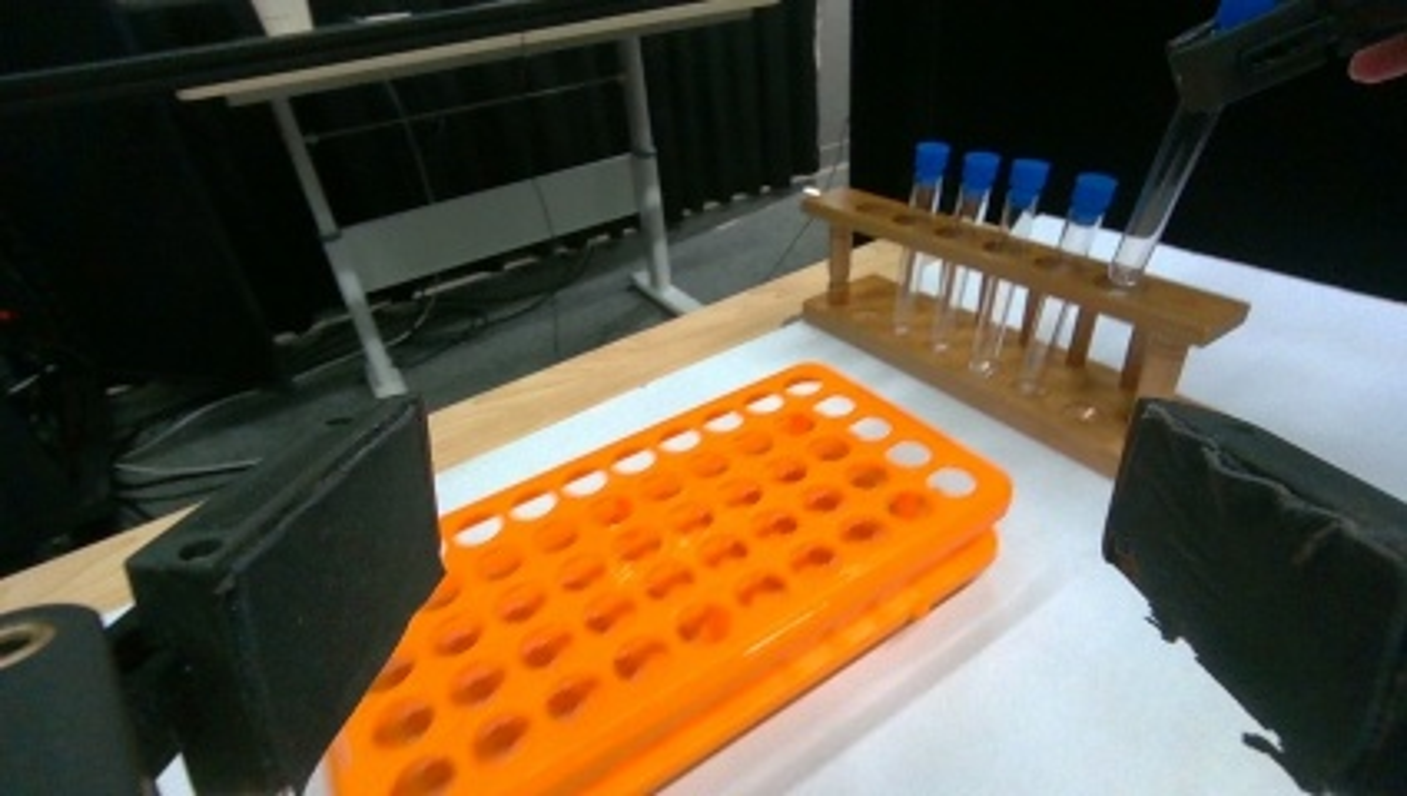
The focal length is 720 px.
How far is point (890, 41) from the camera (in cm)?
136.7
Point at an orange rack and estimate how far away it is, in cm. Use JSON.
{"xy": [695, 568], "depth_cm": 24.8}
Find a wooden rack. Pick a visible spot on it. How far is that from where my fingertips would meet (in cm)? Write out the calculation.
Where the fingertips would meet: pixel (764, 447), depth ≈ 11.4 cm
Wooden rack: pixel (1179, 316), depth ≈ 28.9 cm
Forward = object depth - fingertip depth = 28.9 - 11.4 = 17.5 cm
Right of the fingertips ≈ 18.3 cm
Down from the fingertips ≈ -4.1 cm
Total distance = sqrt(forward^2 + right^2 + down^2) = sqrt(17.5^2 + 18.3^2 + (-4.1)^2) = 25.7 cm
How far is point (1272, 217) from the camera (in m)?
0.907
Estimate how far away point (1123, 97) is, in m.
1.027
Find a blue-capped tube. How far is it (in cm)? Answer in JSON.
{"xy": [930, 154], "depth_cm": 37.7}
